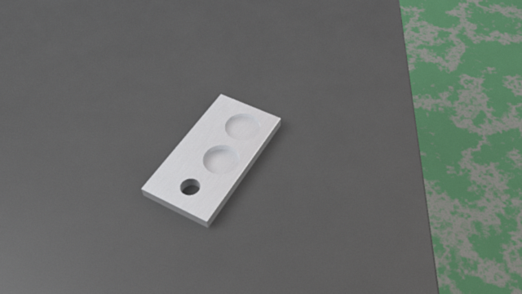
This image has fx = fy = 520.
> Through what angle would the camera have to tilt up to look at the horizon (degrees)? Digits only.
51
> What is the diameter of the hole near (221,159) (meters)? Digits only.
0.037
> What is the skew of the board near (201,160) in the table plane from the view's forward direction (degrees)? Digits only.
30
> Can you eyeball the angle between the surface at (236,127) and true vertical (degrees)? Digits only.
90
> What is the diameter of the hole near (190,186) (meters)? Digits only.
0.020
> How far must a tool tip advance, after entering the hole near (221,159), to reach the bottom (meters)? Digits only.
0.008
